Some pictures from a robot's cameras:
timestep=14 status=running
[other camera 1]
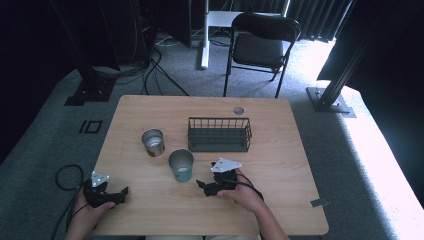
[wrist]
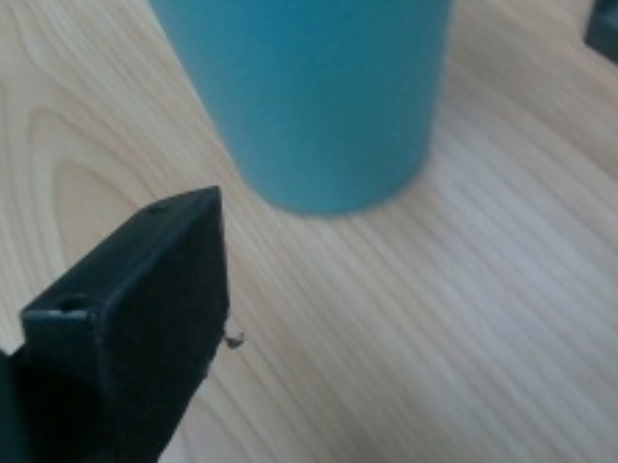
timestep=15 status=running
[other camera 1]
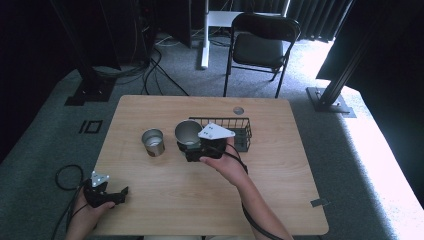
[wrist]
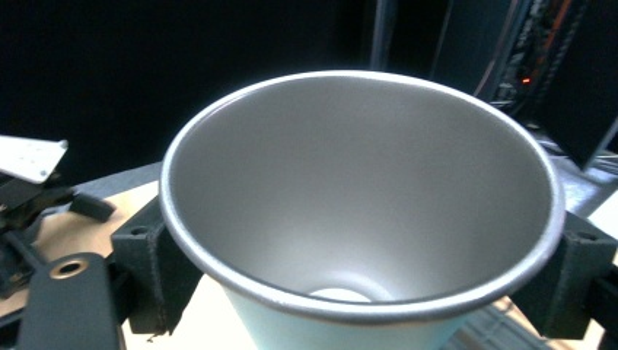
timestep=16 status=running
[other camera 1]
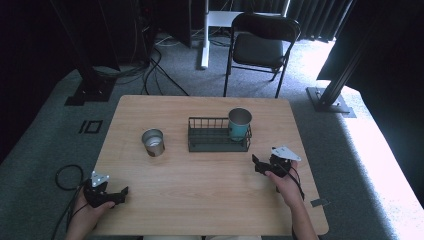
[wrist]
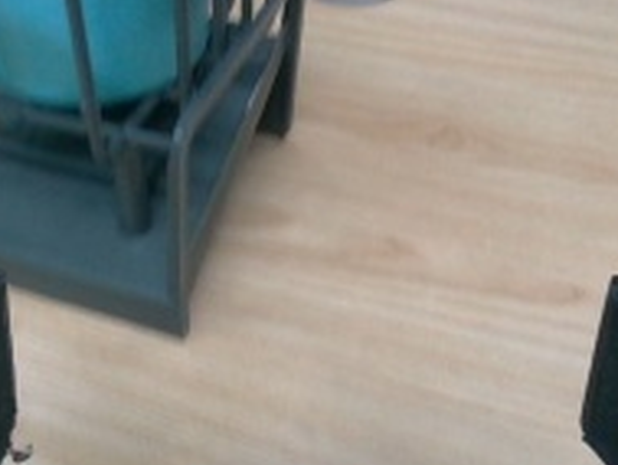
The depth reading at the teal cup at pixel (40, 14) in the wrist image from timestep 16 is 6 inches.
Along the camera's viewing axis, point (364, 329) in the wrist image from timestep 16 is 7 inches out.
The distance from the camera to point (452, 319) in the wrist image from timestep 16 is 7 inches.
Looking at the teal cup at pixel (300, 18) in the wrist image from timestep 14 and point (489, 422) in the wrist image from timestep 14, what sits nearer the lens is the teal cup at pixel (300, 18) in the wrist image from timestep 14.
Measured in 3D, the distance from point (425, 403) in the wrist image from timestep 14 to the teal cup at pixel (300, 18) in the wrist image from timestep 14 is 3 inches.
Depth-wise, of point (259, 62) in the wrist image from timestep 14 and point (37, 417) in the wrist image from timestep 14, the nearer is point (37, 417) in the wrist image from timestep 14.
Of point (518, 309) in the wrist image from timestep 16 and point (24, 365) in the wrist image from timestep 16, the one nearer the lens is point (24, 365) in the wrist image from timestep 16.
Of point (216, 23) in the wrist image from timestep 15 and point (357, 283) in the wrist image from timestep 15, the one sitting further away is point (216, 23) in the wrist image from timestep 15.
